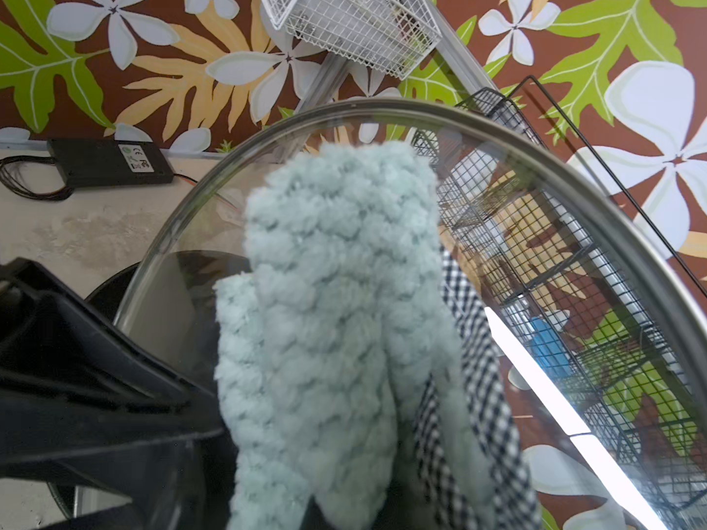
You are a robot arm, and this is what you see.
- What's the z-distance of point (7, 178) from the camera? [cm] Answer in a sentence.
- Point (7, 178) sits 39.6 centimetres from the camera.
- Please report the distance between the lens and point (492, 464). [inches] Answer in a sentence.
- The camera sees point (492, 464) at a depth of 2.7 inches.
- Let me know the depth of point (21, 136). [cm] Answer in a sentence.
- Along the camera's viewing axis, point (21, 136) is 46.3 centimetres out.
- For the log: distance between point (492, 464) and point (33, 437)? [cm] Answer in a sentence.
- Measured point to point, point (492, 464) and point (33, 437) are 10.1 centimetres apart.
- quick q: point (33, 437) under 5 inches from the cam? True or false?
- True.
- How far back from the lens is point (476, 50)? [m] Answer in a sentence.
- Measured from the camera, point (476, 50) is 0.512 metres away.
